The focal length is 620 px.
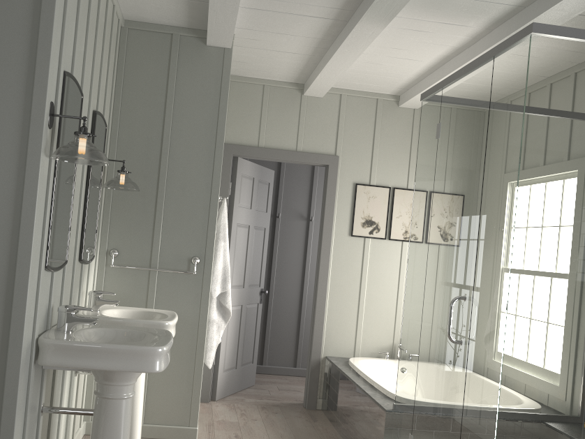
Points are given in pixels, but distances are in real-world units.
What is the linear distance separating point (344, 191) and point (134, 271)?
6.82ft

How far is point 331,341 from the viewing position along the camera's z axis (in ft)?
17.5

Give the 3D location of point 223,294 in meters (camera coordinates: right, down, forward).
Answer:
(-0.49, 0.53, 4.34)

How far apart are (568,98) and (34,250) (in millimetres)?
2223

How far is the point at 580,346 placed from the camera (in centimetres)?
256

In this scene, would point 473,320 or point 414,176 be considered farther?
point 414,176

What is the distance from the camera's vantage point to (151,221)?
4.12 metres

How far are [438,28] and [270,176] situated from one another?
250 centimetres

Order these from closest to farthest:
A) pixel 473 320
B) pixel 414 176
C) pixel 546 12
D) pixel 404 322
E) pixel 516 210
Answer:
pixel 516 210 < pixel 473 320 < pixel 546 12 < pixel 404 322 < pixel 414 176

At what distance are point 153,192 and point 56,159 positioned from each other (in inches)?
64.3

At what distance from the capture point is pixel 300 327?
6.60 meters

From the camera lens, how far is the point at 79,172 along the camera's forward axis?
10.3 feet

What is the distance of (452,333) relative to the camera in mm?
2992

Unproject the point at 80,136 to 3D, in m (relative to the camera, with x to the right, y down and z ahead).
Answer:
(-0.85, -0.33, 2.44)

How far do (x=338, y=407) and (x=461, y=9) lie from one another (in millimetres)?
2936

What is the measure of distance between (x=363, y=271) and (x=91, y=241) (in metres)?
2.55

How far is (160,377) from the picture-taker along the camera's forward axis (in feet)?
13.4

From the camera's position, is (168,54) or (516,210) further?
(168,54)

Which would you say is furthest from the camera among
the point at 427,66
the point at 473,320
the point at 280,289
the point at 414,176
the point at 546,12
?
the point at 280,289

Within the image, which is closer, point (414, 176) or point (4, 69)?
point (4, 69)

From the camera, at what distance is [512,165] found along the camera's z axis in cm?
260

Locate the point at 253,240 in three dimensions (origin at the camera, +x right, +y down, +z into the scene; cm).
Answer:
(-36, 19, 571)

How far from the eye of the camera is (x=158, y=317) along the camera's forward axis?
12.3ft
